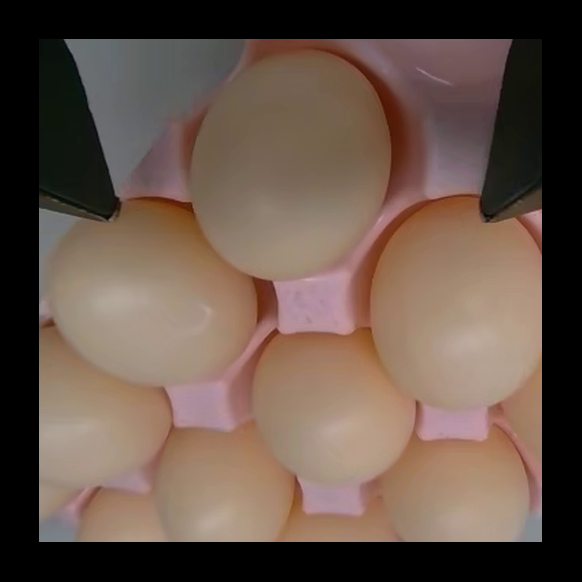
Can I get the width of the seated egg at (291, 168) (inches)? 1.4 inches
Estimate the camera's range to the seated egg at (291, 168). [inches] 3.6 inches
